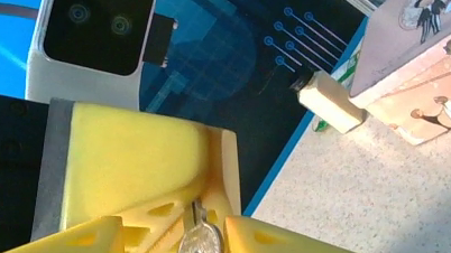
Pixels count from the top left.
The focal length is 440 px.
gripper right or left of the pink tin @ 429,21?
A: right
B: left
Answer: B
Does a 20 inches forward stroke of the gripper carry the fingertips past the pink tin @ 429,21?
A: Yes
B: No
Answer: A
